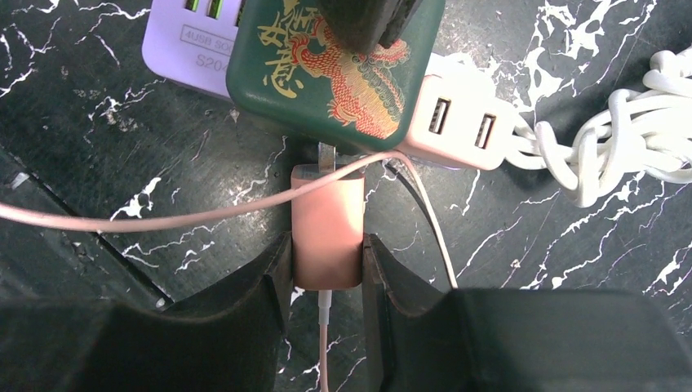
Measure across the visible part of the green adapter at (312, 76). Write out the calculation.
Real size ≈ 5.7 cm
Endpoints: (227, 76), (423, 76)
Apparent size = 423 - 227 = 196 px
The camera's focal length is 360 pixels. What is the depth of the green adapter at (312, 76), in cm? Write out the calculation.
Distance from the camera = focal length · real size / apparent size = 360 · 5.7 / 196 = 10.5 cm
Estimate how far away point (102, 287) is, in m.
0.196
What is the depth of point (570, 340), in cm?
3.1
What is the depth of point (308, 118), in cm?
10.2
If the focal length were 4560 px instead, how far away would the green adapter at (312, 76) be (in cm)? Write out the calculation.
Distance from the camera = focal length · real size / apparent size = 4560 · 5.7 / 196 = 132.6 cm
